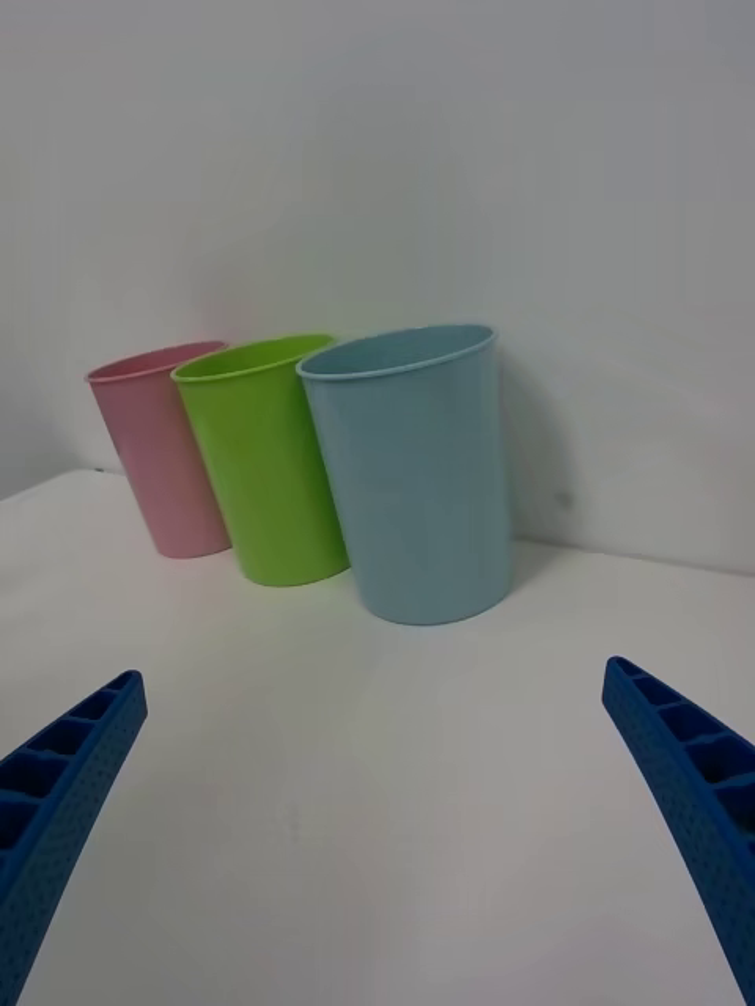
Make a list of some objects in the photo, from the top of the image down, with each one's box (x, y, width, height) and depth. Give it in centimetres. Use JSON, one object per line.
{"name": "light blue plastic cup", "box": [297, 325, 214, 299], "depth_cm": 44.9}
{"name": "green plastic cup", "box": [171, 335, 178, 251], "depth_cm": 54.6}
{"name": "pink plastic cup", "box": [87, 341, 143, 217], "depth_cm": 64.8}

